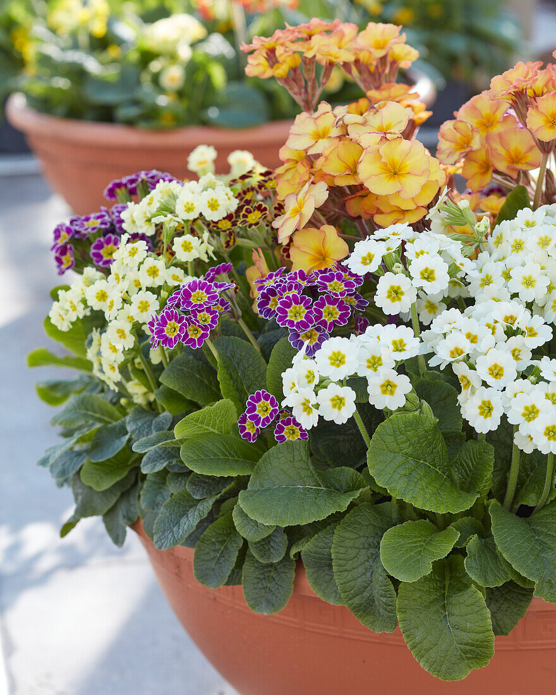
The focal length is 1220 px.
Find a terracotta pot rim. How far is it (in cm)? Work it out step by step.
Pixel: (299, 570)
Edge pixels: (132, 529), (553, 609)
Span in pixels = sqrt((553 - 132)^2 + (609 - 529)^2) = 429 px
Real span: about 29.9 cm
Distance from the camera = focal length * real span / span in pixels = 1220 * 29.9 / 429 = 85.0 cm
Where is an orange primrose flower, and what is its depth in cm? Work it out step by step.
Pixel: (299, 209)
Edge pixels: (278, 240), (323, 181)
Span in pixels = sqrt((323 - 278)^2 + (240 - 181)^2) = 74 px
Real span: about 5.2 cm
Distance from the camera = focal length * real span / span in pixels = 1220 * 5.2 / 74 = 85.7 cm
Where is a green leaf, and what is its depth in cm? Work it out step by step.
Pixel: (366, 565)
Edge pixels: (360, 505), (374, 631)
Span in pixels = sqrt((374 - 360)^2 + (631 - 505)^2) = 127 px
Real span: about 8.6 cm
Distance from the camera = focal length * real span / span in pixels = 1220 * 8.6 / 127 = 82.6 cm
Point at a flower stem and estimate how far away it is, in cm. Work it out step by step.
Pixel: (512, 476)
Edge pixels: (508, 508), (516, 426)
Span in pixels = sqrt((516 - 508)^2 + (508 - 426)^2) = 82 px
Real span: about 5.6 cm
Distance from the camera = focal length * real span / span in pixels = 1220 * 5.6 / 82 = 83.3 cm
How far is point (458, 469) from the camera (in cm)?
83.5
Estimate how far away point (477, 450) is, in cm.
82.5
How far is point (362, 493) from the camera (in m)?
0.84
